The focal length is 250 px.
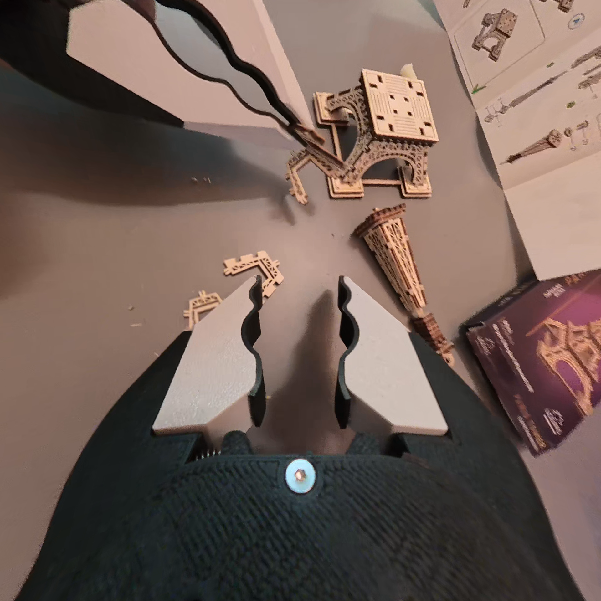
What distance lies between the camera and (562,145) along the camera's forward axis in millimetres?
192

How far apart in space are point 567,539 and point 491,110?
0.332 meters

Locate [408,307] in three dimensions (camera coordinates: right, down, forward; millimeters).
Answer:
(72, 5, 168)

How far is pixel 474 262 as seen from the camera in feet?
0.649

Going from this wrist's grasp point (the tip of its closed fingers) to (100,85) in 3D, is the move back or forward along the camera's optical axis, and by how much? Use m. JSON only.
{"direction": "back", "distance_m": 0.054}

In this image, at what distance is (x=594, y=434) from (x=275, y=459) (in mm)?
277

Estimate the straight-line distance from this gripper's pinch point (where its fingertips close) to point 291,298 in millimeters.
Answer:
15

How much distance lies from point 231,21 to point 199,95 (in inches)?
1.13

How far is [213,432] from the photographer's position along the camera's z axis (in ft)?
0.208

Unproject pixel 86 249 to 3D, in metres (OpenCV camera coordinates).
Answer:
(-0.116, -0.028, 0.137)

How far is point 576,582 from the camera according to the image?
166 millimetres

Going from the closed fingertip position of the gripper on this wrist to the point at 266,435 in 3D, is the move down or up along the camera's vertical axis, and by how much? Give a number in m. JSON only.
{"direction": "down", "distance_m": 0.090}

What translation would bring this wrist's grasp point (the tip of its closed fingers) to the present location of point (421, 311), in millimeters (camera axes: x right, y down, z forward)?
(79, 22, 13)

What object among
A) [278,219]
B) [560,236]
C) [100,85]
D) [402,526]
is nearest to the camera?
[402,526]

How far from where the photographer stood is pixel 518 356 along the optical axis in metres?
0.168

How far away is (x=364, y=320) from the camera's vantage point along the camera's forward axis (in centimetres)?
9.7

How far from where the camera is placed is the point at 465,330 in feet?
0.603

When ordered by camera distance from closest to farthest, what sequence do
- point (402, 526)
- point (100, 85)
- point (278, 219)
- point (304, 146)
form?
point (402, 526)
point (100, 85)
point (304, 146)
point (278, 219)

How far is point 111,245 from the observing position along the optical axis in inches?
5.52

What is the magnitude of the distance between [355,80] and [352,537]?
10.79 inches

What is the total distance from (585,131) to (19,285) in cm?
37.3

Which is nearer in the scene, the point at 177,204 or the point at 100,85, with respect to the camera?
the point at 100,85

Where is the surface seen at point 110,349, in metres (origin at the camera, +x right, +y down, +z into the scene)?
(-0.099, 0.025, 0.131)

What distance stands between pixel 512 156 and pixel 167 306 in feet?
0.939

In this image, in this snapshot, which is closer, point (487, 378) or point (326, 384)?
point (326, 384)

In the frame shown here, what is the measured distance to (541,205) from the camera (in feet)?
0.659
